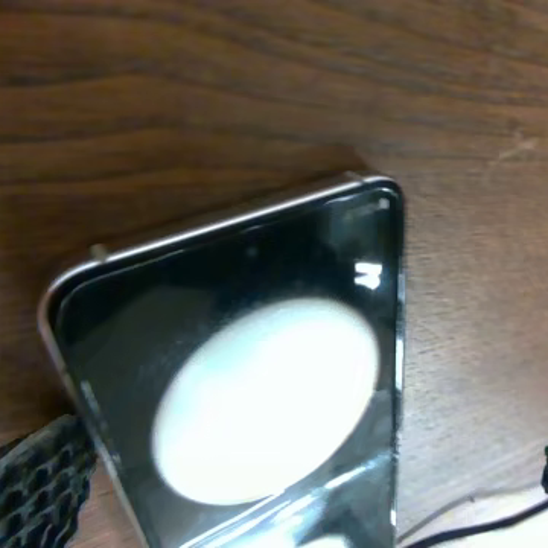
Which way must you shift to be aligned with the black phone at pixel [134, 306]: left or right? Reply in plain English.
From the hand's current position, the black phone at pixel [134, 306] is to the left.

